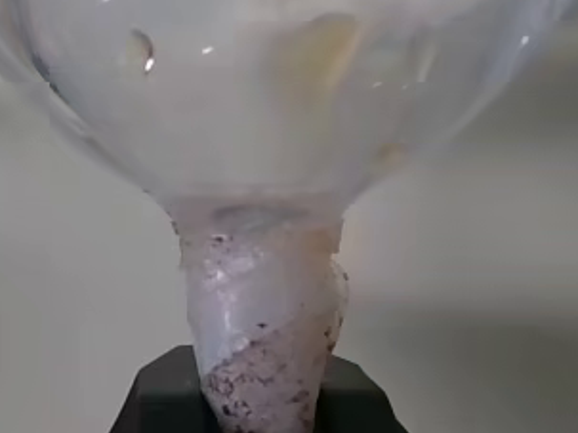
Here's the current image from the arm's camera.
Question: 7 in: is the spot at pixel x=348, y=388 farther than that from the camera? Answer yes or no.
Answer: no

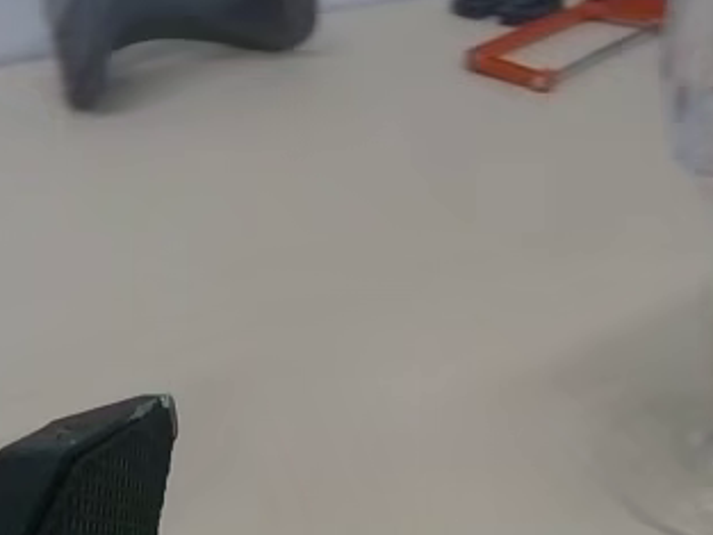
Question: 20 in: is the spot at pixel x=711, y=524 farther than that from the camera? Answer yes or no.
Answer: no

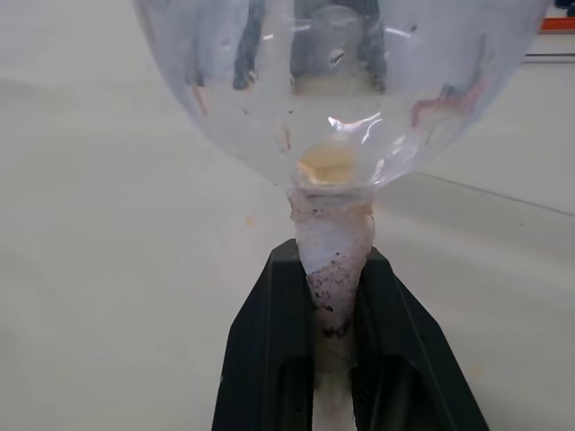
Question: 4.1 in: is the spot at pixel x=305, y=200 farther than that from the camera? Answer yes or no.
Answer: no

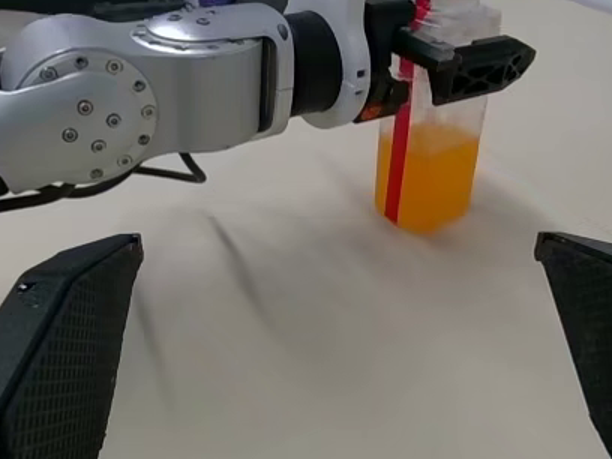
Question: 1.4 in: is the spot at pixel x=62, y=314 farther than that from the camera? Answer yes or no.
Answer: yes

